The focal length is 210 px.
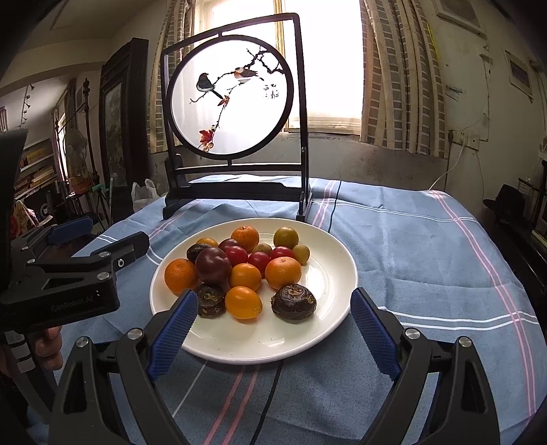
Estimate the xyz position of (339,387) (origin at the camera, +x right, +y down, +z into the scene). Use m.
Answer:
(0.056, 0.134, 0.140)

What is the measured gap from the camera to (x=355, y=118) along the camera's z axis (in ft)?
2.962

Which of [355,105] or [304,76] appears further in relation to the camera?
[355,105]

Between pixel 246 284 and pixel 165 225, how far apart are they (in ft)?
0.997

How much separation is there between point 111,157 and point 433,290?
2.045 m

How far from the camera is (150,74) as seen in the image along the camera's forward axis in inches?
41.15

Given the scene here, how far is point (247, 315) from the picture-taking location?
0.658 feet

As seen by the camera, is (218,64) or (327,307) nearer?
(327,307)

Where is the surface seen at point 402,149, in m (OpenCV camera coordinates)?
(0.540, -0.352, 0.720)

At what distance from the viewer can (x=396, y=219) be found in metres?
0.398

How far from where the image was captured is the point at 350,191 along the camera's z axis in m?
0.540

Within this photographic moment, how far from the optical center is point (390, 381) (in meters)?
0.134

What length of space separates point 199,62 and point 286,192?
0.369 meters

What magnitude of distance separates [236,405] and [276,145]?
114.1cm

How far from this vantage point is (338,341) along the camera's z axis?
0.185 m

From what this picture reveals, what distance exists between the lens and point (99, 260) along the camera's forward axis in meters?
0.087

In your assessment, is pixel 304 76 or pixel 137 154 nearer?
pixel 304 76
